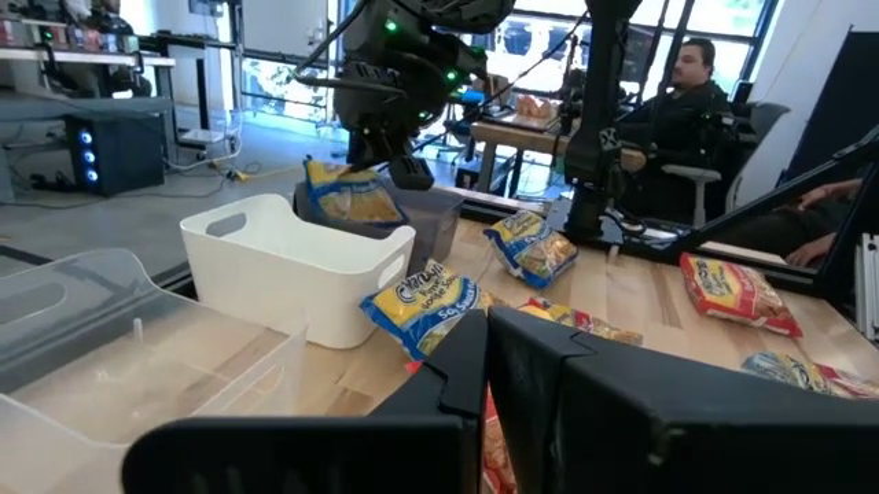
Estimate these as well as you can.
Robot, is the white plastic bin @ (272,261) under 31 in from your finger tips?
Yes
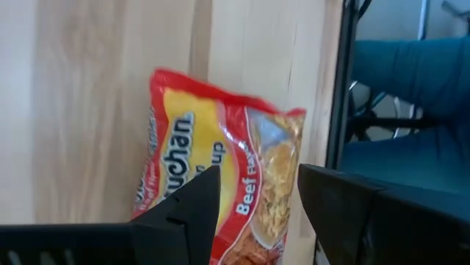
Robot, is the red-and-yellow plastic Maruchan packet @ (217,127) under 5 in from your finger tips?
Yes
